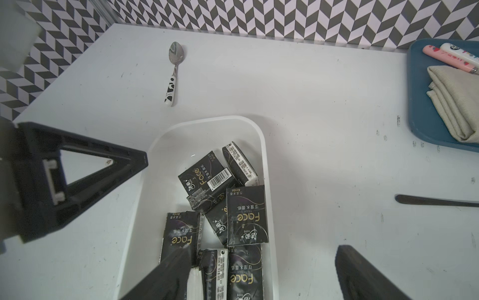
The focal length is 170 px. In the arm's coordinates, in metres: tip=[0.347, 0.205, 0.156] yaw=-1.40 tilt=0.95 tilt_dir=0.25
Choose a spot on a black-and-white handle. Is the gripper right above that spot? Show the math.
Black-and-white handle: pixel (170, 92)
Going straight down, the gripper lands at: (262, 250)
Gap right in the picture ≈ -0.185 m
Gap up in the picture ≈ 0.273 m
Picture right, in the arm's axes = (cos(yaw), sin(yaw)) = (cos(-1.40), sin(-1.40)) = (0.170, -0.985)
Picture up, in the arm's axes = (-sin(yaw), cos(yaw)) = (0.985, 0.170)
Move = gap right × picture right + gap up × picture up = -0.185 × (0.170, -0.985) + 0.273 × (0.985, 0.170) = (0.237, 0.229) m
New position = tip + move = (0.347, 0.205) + (0.237, 0.229) = (0.584, 0.434) m
Length of the move = √(0.237² + 0.229²) = 0.330 m
Lined up (within 0.02 m)? 0.330 ≥ 0.02, so no
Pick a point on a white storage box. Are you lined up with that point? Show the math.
White storage box: pixel (187, 142)
Going straight down, the gripper lands at: (262, 250)
Gap right in the picture ≈ -0.121 m
Gap up in the picture ≈ 0.149 m
Picture right, in the arm's axes = (cos(yaw), sin(yaw)) = (cos(-1.40), sin(-1.40)) = (0.170, -0.985)
Picture up, in the arm's axes = (-sin(yaw), cos(yaw)) = (0.985, 0.170)
Move = gap right × picture right + gap up × picture up = -0.121 × (0.170, -0.985) + 0.149 × (0.985, 0.170) = (0.126, 0.145) m
New position = tip + move = (0.347, 0.205) + (0.126, 0.145) = (0.473, 0.350) m
Length of the move = √(0.126² + 0.145²) = 0.192 m
Lined up (within 0.02 m)? 0.192 ≥ 0.02, so no
